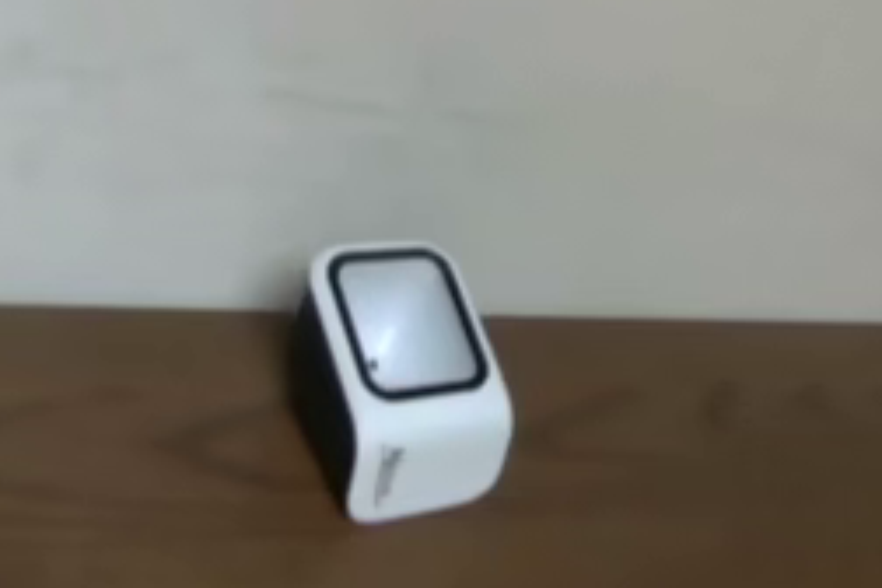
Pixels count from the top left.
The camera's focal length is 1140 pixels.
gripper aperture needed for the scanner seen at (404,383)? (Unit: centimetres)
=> 10.1 cm
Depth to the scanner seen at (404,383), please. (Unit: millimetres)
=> 552 mm
